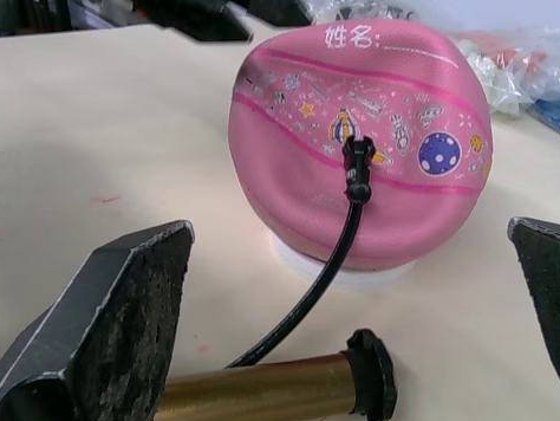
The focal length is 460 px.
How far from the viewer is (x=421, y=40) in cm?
26.5

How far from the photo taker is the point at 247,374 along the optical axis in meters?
0.20

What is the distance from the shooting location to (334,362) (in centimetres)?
21.4

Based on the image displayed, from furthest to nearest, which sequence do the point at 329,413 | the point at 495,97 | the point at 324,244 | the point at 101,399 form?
1. the point at 495,97
2. the point at 324,244
3. the point at 329,413
4. the point at 101,399

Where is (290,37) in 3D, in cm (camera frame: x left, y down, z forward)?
(-0.7, -10.9, 29.0)

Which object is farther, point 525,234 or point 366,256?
point 366,256

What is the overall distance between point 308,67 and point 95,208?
192 mm

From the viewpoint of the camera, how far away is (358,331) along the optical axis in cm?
22.4

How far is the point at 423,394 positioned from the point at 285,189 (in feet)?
0.45

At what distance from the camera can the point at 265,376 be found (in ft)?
0.67

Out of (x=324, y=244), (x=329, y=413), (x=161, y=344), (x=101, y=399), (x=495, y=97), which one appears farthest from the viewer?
(x=495, y=97)

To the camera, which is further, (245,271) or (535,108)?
(535,108)

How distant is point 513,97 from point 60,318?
56.7 centimetres

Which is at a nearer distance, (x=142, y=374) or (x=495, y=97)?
(x=142, y=374)

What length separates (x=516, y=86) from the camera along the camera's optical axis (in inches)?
20.68

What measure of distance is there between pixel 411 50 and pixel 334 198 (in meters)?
0.10

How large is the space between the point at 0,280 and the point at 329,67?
0.783 feet

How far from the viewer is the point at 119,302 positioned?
68mm

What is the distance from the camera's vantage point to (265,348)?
0.732 feet

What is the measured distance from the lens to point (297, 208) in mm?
270

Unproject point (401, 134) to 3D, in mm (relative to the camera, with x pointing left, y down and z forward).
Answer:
(-73, -46, 272)

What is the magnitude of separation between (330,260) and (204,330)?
8.2cm

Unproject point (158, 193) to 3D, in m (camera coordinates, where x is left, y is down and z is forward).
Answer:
(0.096, -0.014, 0.376)
